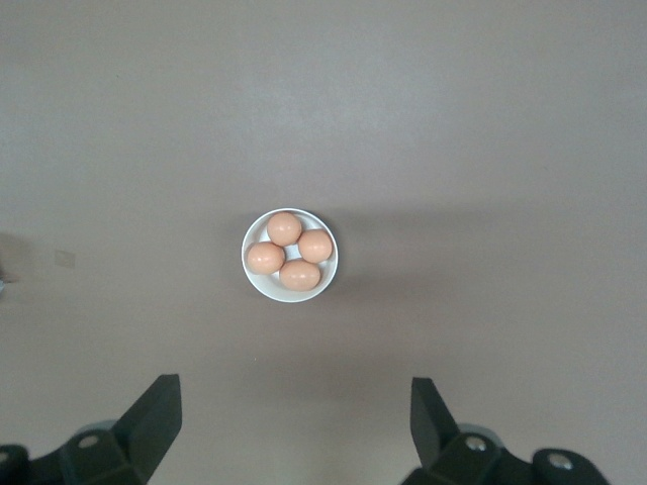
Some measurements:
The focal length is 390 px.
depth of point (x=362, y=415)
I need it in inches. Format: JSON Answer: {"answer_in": 22.7}
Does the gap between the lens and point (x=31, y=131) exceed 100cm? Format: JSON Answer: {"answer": false}
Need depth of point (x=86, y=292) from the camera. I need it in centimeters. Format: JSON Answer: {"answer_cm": 55.6}
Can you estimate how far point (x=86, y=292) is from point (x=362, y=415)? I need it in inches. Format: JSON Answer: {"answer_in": 17.2}
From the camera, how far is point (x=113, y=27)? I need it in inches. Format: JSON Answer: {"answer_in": 18.7}
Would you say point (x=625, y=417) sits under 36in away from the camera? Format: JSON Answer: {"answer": true}
